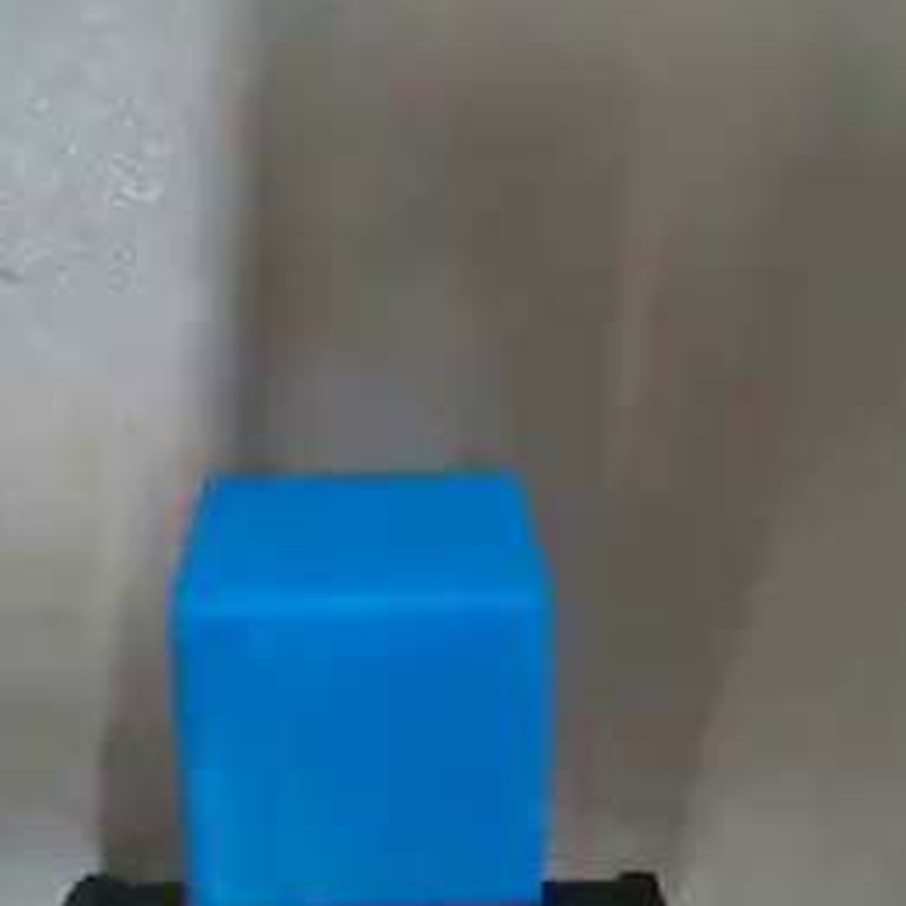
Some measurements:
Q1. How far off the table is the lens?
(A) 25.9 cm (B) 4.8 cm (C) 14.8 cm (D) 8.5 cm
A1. (C)

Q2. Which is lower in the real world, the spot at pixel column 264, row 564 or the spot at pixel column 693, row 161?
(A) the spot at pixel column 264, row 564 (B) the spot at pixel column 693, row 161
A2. (B)

